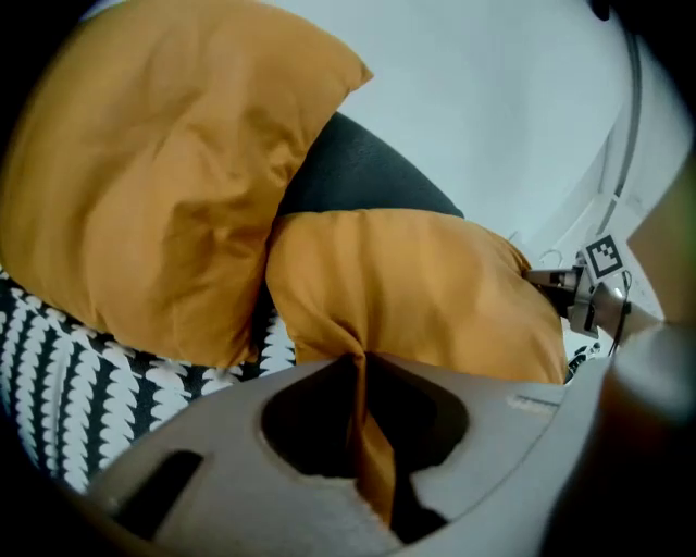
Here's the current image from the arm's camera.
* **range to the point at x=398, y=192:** 26.5 centimetres
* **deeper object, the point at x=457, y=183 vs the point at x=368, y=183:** the point at x=457, y=183
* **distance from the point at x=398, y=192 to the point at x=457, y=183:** 23.4 centimetres
